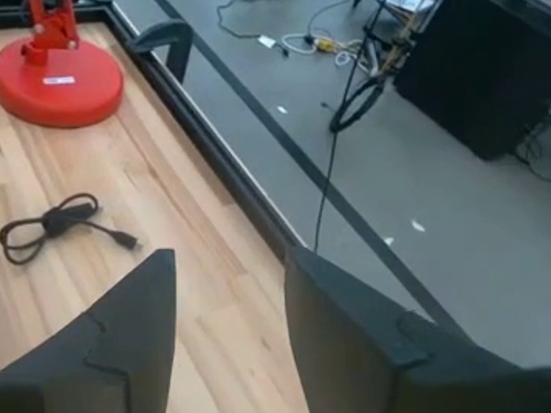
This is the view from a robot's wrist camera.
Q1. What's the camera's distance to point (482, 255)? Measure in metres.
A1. 1.988 metres

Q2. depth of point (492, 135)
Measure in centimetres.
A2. 237.9 centimetres

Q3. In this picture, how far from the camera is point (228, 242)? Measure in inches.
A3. 19.2 inches

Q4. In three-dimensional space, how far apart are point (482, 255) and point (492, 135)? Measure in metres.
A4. 0.662 metres

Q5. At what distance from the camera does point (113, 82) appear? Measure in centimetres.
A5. 54.8 centimetres

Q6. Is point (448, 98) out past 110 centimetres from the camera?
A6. yep

